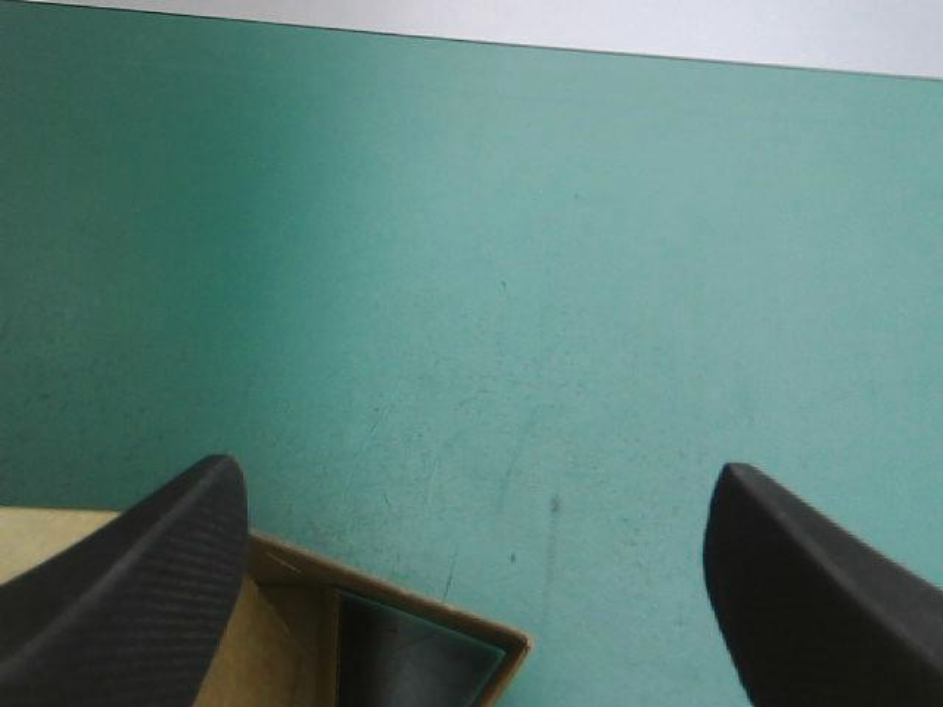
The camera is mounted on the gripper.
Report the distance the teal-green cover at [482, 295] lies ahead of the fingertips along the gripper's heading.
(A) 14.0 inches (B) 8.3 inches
A
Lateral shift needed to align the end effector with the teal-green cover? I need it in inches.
right by 0.2 inches
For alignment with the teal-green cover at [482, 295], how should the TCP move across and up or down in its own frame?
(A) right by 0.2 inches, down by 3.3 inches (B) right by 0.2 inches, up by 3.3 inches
A
